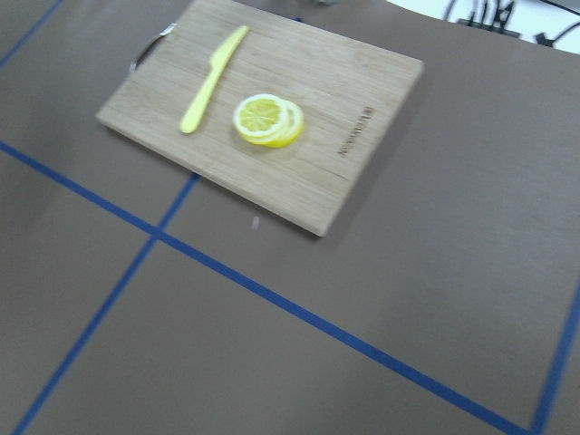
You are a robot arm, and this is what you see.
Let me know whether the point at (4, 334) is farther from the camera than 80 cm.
Nope
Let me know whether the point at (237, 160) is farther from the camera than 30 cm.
Yep
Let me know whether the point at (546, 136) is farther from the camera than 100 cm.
Nope
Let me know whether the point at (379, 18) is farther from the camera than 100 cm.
Nope
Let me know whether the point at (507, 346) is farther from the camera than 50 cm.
Nope
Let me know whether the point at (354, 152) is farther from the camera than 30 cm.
Yep
